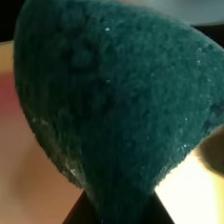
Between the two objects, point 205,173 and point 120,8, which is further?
point 205,173

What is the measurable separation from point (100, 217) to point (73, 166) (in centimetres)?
1.5

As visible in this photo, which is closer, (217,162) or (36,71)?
(36,71)

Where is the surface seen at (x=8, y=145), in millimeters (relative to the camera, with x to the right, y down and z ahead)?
(-43, 14, 147)

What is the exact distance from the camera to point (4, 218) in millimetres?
147

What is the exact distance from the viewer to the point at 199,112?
0.274 feet

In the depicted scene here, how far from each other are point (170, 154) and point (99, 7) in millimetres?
39

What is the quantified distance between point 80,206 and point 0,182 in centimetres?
7.6

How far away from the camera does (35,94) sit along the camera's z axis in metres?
0.087

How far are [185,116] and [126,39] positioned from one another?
2.3 centimetres

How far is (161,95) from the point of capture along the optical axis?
0.264ft

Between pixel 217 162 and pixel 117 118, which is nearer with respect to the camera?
pixel 117 118

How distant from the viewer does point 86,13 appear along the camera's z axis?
0.258 feet

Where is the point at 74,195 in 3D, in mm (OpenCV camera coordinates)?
(-17, 37, 158)

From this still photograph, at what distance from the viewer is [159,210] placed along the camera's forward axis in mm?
78

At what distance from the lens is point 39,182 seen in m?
0.152

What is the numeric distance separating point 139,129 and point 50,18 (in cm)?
3.4

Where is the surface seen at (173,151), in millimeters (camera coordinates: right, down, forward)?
(15, 9, 82)

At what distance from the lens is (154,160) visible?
81 mm

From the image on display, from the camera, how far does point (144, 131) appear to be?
80 mm
